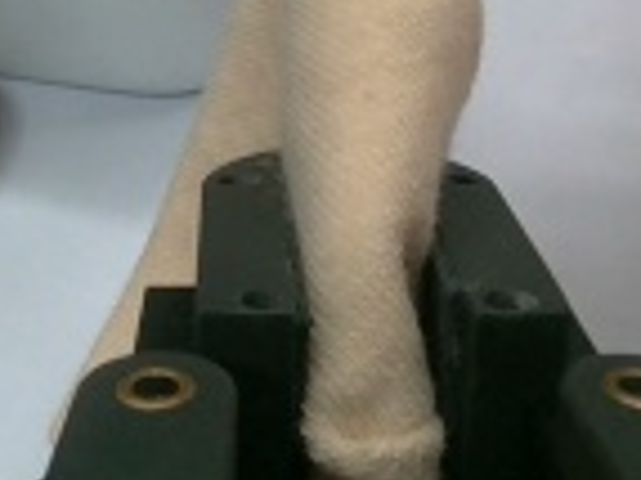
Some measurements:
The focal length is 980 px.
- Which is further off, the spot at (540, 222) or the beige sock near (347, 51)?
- the spot at (540, 222)
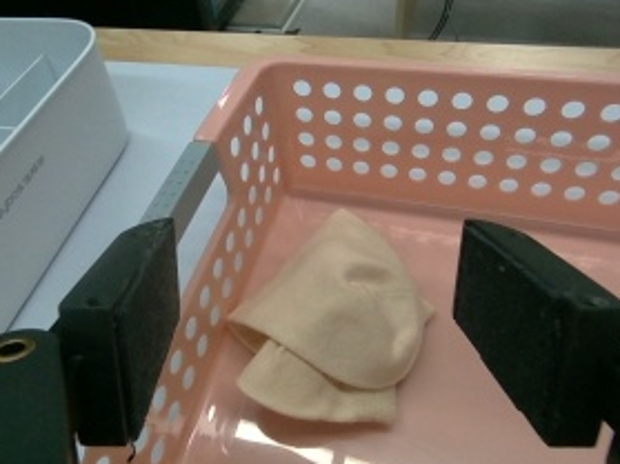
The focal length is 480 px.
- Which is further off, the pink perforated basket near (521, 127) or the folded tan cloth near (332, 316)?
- the pink perforated basket
